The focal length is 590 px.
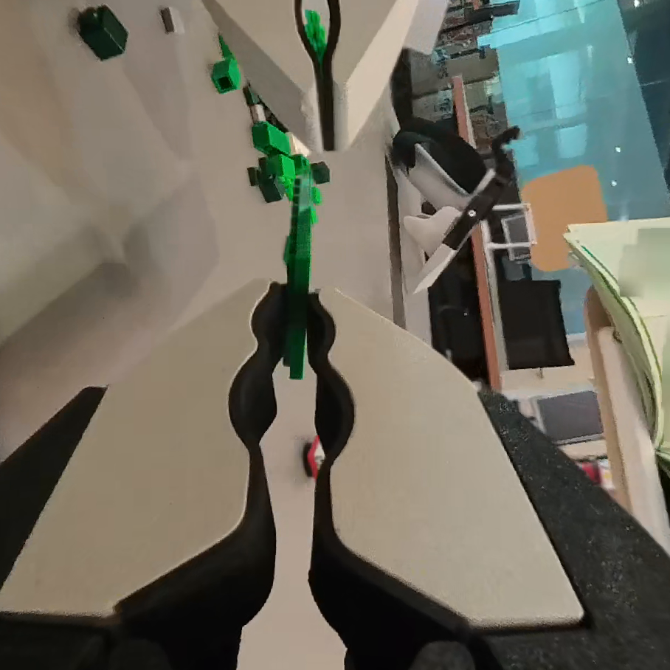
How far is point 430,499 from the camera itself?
7.7cm

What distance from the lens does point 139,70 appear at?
0.181 metres

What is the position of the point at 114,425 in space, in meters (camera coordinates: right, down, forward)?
(-0.032, 0.013, 0.085)

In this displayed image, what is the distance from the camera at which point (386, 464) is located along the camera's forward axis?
8.2cm

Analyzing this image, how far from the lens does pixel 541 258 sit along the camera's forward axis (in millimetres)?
1974

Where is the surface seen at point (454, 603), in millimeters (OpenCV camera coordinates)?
(13, 29, 65)

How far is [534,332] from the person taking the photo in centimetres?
285.3

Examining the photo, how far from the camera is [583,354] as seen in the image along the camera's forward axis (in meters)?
3.964

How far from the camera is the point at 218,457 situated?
81mm

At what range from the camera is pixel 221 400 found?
9.0 cm

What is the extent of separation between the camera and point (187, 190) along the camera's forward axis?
0.657 feet

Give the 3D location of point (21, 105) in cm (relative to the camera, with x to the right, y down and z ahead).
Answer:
(-7.2, -5.2, 13.2)
